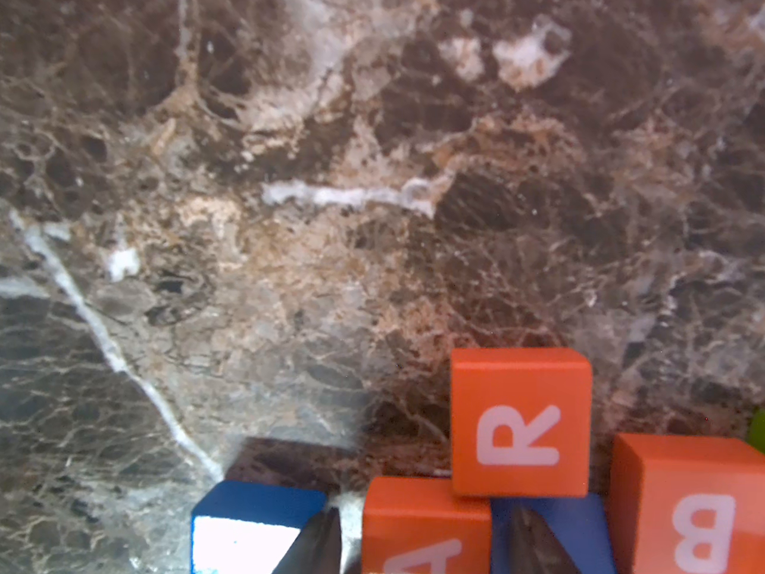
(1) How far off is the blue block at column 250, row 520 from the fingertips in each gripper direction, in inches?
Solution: 1.6 inches to the left, 0.1 inches up, 0.0 inches forward.
